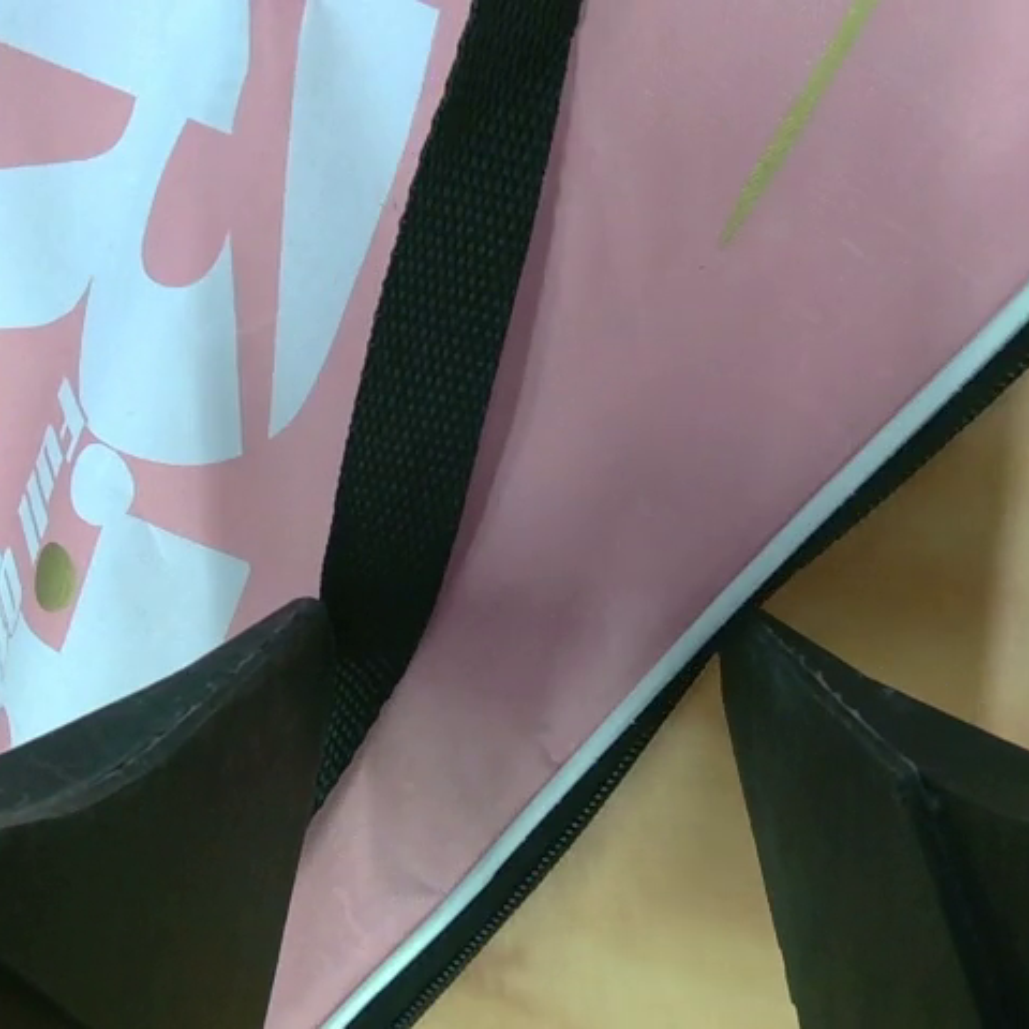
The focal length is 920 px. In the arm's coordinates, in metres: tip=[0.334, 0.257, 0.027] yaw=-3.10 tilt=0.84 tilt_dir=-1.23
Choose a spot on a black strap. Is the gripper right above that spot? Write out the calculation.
Black strap: at (472, 204)
Going straight down, the gripper lands at: (513, 616)
Offset right in the picture: about -0.002 m
Offset up in the picture: about 0.065 m
Picture right, in the arm's axes = (cos(yaw), sin(yaw)) = (cos(-3.10), sin(-3.10)) = (-0.999, -0.042)
Picture up, in the arm's axes = (-sin(yaw), cos(yaw)) = (0.042, -0.999)
Move = offset right * picture right + offset up * picture up = -0.002 * (-0.999, -0.042) + 0.065 * (0.042, -0.999) = (0.005, -0.065) m
Goal = tip + move = (0.334, 0.257) + (0.005, -0.065) = (0.339, 0.192) m
Length of the move = sqrt(0.005^2 + (-0.065)^2) = 0.065 m
Lined up (within 0.02 m)? 0.065 >= 0.02, so no
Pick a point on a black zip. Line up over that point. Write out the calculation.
Black zip: at (522, 873)
Going straight down, the gripper lands at: (513, 616)
Offset right in the picture: about 0.000 m
Offset up in the picture: about -0.046 m
Picture right, in the arm's axes = (cos(yaw), sin(yaw)) = (cos(-3.10), sin(-3.10)) = (-0.999, -0.042)
Picture up, in the arm's axes = (-sin(yaw), cos(yaw)) = (0.042, -0.999)
Move = offset right * picture right + offset up * picture up = 0.000 * (-0.999, -0.042) + (-0.046) * (0.042, -0.999) = (-0.002, 0.046) m
Goal = tip + move = (0.334, 0.257) + (-0.002, 0.046) = (0.332, 0.303) m
Length of the move = sqrt((-0.002)^2 + 0.046^2) = 0.046 m
Already lined up (within 0.02 m)? 0.046 >= 0.02, so no
